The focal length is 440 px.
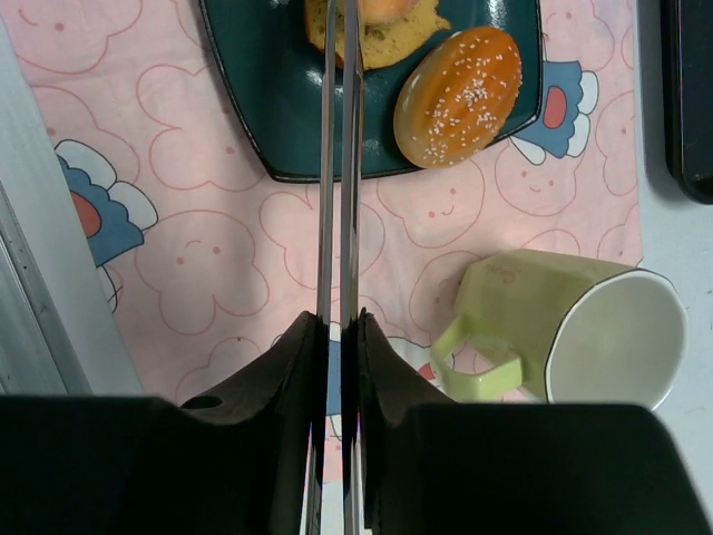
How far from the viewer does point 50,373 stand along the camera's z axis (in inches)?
9.56

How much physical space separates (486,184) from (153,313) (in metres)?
0.22

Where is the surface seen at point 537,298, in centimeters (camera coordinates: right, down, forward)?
(8.7, 1.2, 20.9)

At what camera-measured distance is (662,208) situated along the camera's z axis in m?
0.33

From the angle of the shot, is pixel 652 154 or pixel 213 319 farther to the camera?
pixel 652 154

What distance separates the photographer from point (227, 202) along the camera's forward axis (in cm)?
24.7

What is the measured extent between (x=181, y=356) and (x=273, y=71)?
168 mm

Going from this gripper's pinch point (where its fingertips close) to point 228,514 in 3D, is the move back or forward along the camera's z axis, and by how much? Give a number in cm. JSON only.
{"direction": "back", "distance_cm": 9.5}

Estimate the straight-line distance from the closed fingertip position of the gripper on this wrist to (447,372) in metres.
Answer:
0.09

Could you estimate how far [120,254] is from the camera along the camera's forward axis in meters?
0.24

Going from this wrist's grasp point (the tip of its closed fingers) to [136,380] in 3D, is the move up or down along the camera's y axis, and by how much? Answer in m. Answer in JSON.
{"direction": "down", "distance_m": 0.046}

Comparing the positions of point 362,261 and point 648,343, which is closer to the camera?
point 648,343

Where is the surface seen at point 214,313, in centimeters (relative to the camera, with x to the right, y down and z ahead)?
(-8.4, 2.3, 25.8)

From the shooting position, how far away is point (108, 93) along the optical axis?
221mm

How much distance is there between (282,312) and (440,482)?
0.800 ft

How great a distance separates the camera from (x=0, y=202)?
0.22 metres

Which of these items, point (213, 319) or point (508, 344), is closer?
point (508, 344)

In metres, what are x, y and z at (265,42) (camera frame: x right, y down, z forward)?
(-0.046, -0.117, 0.220)

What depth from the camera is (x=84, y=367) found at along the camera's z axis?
0.808 ft

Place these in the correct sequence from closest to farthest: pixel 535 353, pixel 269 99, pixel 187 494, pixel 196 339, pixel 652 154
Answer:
pixel 187 494
pixel 535 353
pixel 269 99
pixel 196 339
pixel 652 154

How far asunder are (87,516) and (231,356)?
0.810ft

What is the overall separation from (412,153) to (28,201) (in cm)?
20.1

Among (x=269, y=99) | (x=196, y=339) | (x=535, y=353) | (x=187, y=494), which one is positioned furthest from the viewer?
(x=196, y=339)

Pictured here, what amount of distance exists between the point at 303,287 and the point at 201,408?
0.20m

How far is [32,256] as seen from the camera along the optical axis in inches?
8.99

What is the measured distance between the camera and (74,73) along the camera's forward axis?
215 mm

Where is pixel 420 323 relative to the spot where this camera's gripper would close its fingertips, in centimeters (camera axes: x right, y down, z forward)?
(4.9, 1.7, 14.4)
